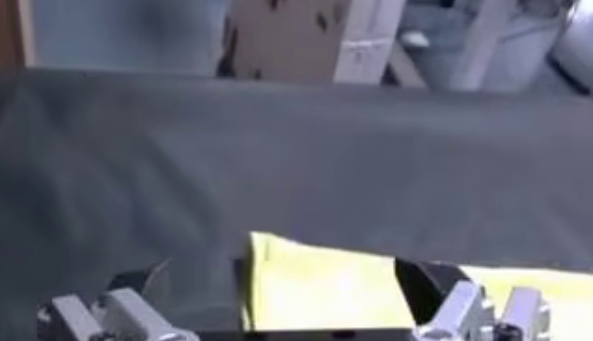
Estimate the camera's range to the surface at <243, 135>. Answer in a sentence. Its depth is about 35.4 cm.
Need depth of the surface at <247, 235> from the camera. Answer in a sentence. That's 30.1 cm.
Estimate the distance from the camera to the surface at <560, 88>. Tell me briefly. 210.7 cm from the camera.
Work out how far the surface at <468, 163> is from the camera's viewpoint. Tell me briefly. Close to 37.8 cm.
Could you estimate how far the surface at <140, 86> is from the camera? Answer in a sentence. It's about 36.7 cm away.
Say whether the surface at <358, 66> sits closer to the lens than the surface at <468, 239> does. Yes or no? no
